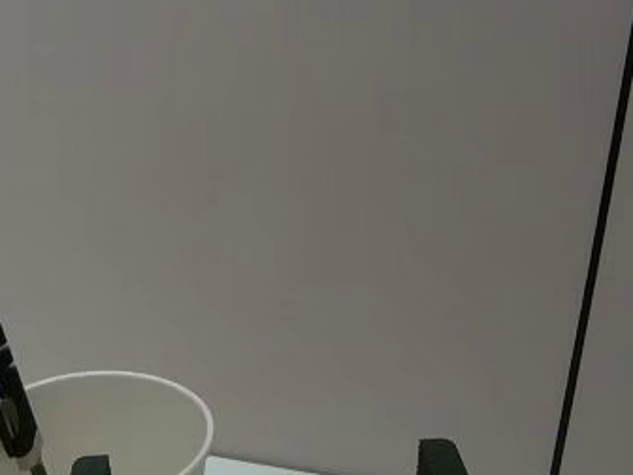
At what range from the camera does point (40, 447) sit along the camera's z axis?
0.910ft

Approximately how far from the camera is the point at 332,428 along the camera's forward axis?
423 mm

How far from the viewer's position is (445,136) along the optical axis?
358mm

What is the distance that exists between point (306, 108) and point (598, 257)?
156 millimetres

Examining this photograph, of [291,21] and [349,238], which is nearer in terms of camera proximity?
[291,21]

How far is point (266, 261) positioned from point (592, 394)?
180mm

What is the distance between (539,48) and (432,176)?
0.242 feet

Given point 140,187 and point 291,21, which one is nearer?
point 291,21

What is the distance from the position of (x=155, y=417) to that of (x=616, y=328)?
22.6 centimetres

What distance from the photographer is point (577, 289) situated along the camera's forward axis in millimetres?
370

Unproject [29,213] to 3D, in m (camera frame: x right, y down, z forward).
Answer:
(-0.165, -0.014, 0.414)

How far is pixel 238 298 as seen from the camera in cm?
40.7

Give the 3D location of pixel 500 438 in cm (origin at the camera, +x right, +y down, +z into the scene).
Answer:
(9.8, 10.8, 40.5)

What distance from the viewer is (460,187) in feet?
1.194

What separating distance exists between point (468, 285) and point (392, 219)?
50 millimetres

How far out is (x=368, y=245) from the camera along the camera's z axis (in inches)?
15.08

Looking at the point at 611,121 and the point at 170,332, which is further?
the point at 170,332

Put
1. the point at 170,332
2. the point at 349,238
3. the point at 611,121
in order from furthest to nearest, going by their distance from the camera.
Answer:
1. the point at 170,332
2. the point at 349,238
3. the point at 611,121

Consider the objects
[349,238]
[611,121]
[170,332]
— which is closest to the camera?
[611,121]

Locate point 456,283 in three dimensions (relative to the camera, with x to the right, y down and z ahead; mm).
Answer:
(70, 23, 380)

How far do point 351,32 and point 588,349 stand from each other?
19.4 cm

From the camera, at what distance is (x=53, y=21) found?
37.3cm

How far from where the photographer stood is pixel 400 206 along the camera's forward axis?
0.373 meters
